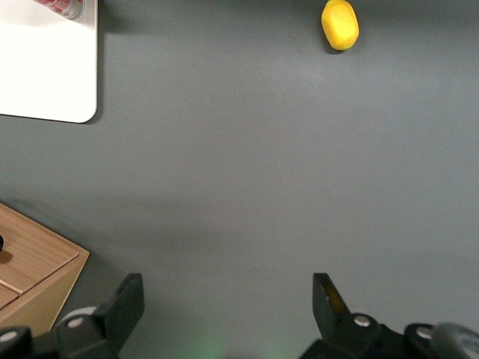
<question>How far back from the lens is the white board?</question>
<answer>53 cm</answer>
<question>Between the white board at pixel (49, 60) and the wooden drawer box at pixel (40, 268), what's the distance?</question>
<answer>38 cm</answer>
